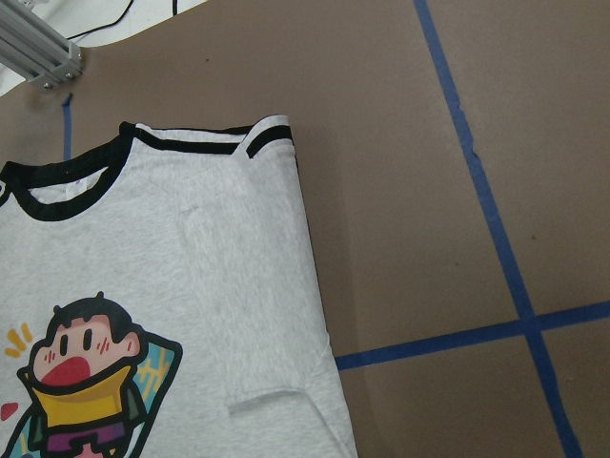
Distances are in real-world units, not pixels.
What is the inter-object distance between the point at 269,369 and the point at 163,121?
276 mm

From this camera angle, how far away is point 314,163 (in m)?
0.39

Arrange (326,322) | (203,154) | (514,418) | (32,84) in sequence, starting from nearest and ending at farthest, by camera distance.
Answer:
(514,418) → (326,322) → (203,154) → (32,84)

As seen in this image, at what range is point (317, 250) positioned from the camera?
36.3 cm

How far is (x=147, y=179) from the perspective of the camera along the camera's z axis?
1.440ft

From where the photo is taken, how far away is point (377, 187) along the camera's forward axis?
35.9 centimetres

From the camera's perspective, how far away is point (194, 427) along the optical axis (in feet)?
1.15

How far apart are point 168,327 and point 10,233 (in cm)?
24.1

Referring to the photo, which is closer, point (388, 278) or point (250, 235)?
point (388, 278)

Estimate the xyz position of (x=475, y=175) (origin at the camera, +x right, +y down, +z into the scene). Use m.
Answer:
(0.129, -0.040, 0.336)

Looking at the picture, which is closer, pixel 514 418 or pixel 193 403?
pixel 514 418

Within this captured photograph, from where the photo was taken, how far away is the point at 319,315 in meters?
0.34

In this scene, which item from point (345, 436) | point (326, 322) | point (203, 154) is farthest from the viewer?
point (203, 154)

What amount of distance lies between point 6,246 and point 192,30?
1.019 feet

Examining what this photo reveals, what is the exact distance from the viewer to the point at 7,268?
469 mm

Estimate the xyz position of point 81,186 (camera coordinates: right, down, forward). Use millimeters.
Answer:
(-239, -44, 468)

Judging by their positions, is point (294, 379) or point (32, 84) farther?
point (32, 84)

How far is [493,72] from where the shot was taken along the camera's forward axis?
355mm

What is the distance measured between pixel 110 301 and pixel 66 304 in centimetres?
5.3

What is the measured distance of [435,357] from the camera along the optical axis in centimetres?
31.0

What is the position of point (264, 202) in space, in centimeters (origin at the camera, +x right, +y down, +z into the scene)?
(-3.5, -2.1, 37.2)

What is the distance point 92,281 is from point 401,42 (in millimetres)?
364

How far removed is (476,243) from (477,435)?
0.13 m
